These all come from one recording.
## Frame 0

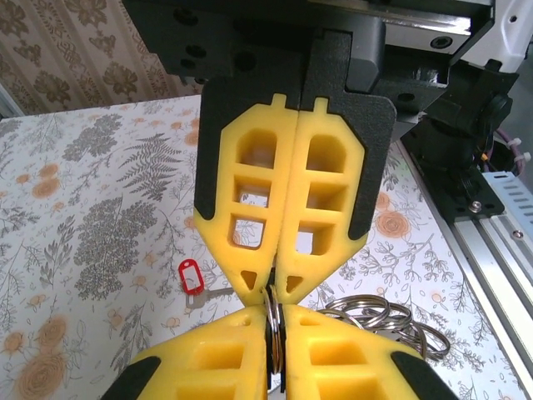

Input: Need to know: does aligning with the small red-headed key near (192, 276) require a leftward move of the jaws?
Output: Yes
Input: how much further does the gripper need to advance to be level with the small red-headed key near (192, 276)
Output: About 22.3 centimeters
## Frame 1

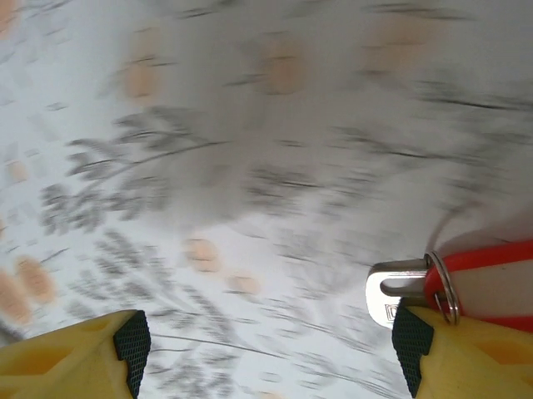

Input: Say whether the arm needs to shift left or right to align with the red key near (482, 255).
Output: Right
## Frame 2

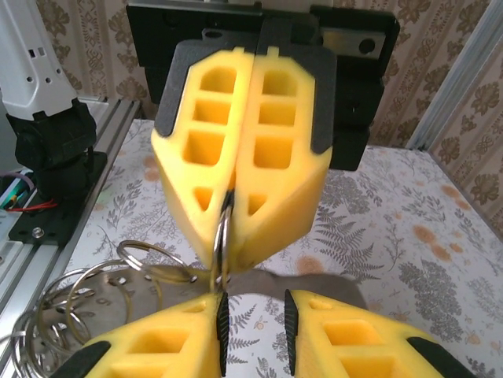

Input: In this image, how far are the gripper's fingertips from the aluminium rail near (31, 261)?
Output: About 40.2 centimeters
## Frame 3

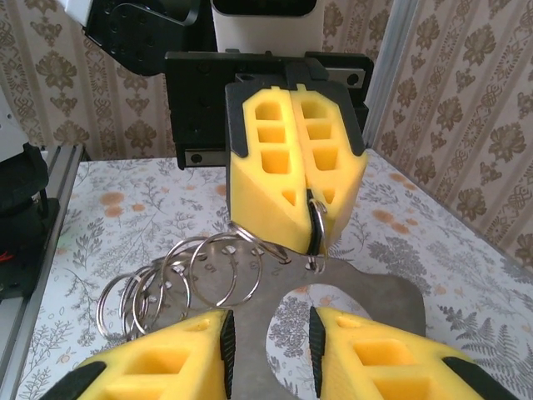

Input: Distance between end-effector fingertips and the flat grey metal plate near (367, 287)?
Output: About 40.9 centimeters
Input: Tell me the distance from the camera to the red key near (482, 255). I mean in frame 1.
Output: About 7.8 centimeters
